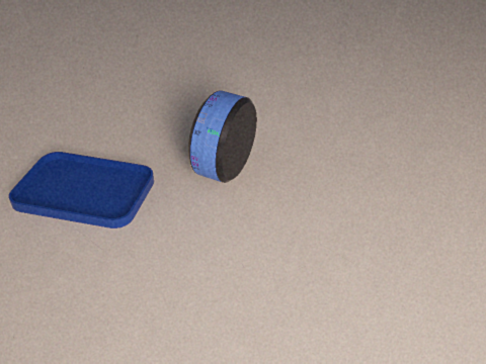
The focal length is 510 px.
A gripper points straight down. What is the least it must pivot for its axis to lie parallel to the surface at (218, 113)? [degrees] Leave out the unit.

64

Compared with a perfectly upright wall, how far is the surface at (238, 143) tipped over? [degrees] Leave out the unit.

0

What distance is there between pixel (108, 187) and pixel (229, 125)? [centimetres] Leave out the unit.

14

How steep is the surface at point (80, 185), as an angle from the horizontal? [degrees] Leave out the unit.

0

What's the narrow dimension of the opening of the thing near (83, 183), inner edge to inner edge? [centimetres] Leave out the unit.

8

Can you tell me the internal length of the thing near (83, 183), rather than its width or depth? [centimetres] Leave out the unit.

11

